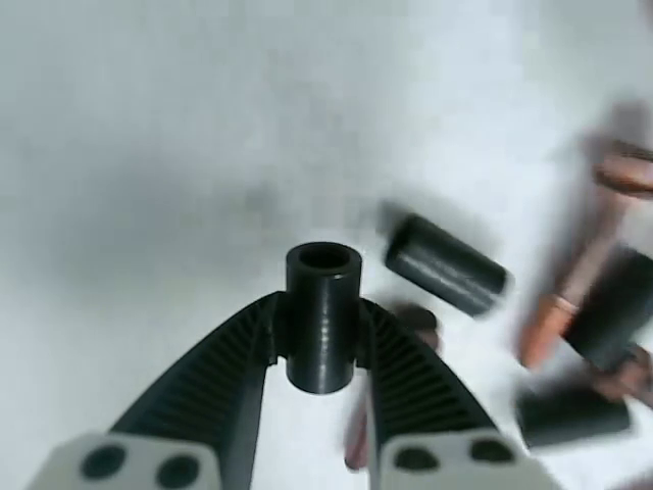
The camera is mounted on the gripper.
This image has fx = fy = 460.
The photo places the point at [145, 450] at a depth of 7.5cm.
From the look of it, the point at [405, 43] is 12.2cm from the camera.
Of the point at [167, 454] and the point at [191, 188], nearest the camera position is the point at [167, 454].
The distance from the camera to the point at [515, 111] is 12.9cm.
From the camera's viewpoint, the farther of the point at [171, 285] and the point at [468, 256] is the point at [171, 285].
